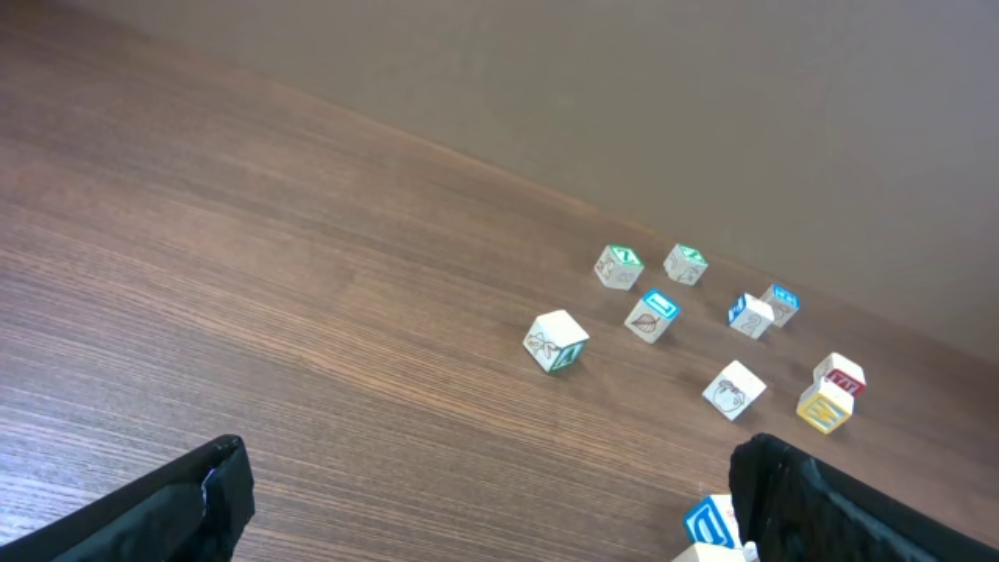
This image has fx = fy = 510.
Q: How far would the fingers have to move in a straight line to touch the plain white cube at (737, 387)? In mm, please.
A: ~351 millimetres.
